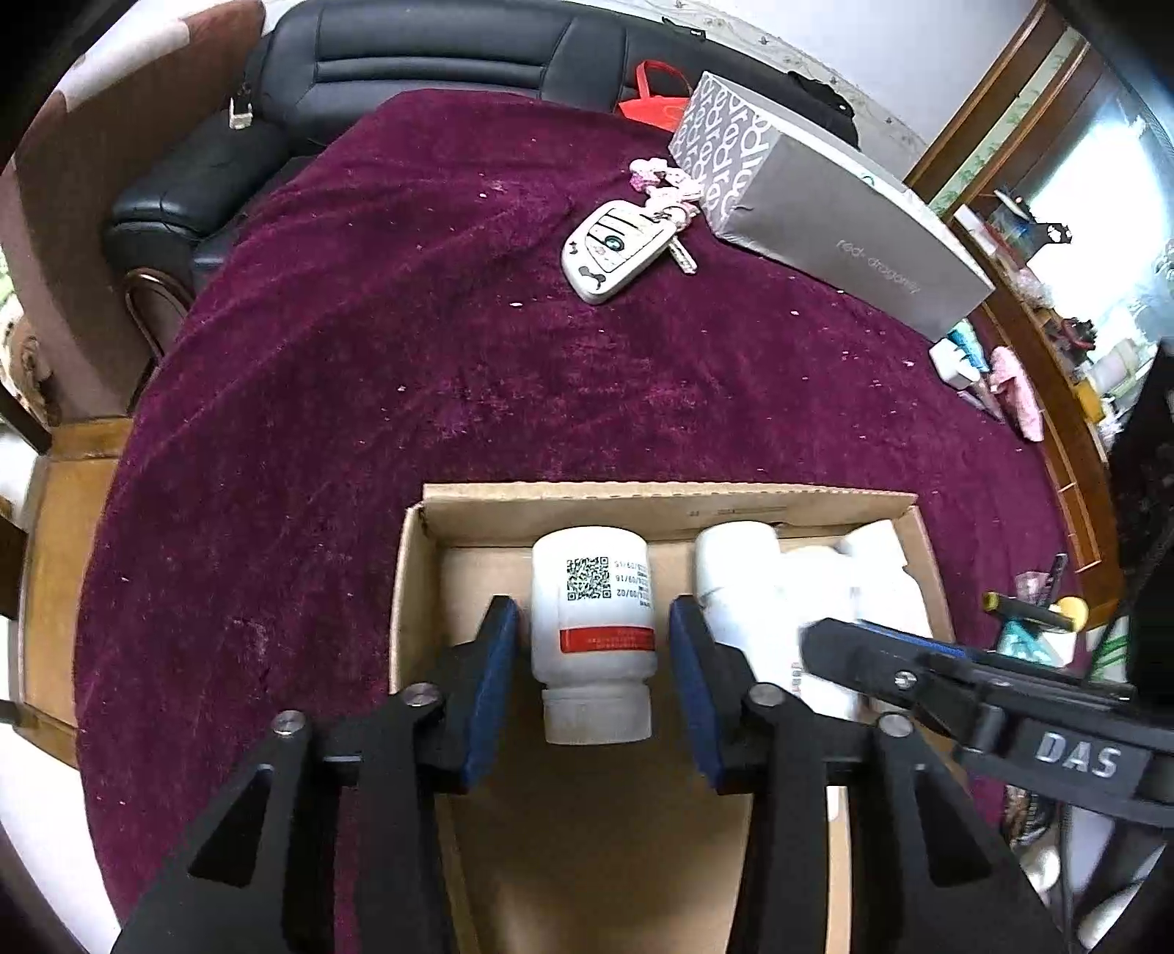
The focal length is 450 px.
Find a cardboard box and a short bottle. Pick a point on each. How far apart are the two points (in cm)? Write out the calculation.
Cardboard box: pixel (660, 500), depth ≈ 12.5 cm
Short bottle: pixel (593, 624), depth ≈ 10.5 cm
Difference in the image plane ≈ 3.5 cm
Depth difference = 12.5 - 10.5 = 2.0 cm
Straight-line distance = √(difference in the image plane² + depth difference²) = √(3.5² + 2.0²) = 4.0 cm
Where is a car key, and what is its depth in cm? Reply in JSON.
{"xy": [615, 251], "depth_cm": 20.3}
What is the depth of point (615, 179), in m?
0.261
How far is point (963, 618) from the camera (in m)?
0.205
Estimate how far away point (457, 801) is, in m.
0.105
